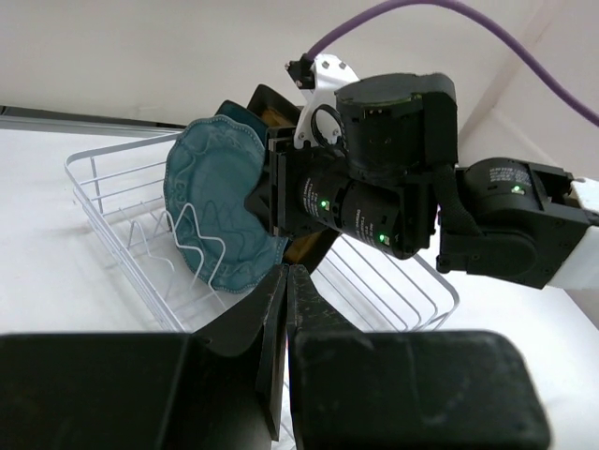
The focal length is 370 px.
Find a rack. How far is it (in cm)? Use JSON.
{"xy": [99, 192], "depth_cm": 51.0}
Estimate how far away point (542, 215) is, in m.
0.209
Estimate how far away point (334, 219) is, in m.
0.279
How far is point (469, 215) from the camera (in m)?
0.222
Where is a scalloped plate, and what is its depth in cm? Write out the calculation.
Location: (220, 202)
Edge pixels: (205, 118), (239, 293)
Size in the image = sqrt((239 - 205)**2 + (293 - 118)**2) = 178 px
Physical size ~ 21.5 cm
Distance = focal length * physical size / size in the image = 370 * 21.5 / 178 = 44.7 cm
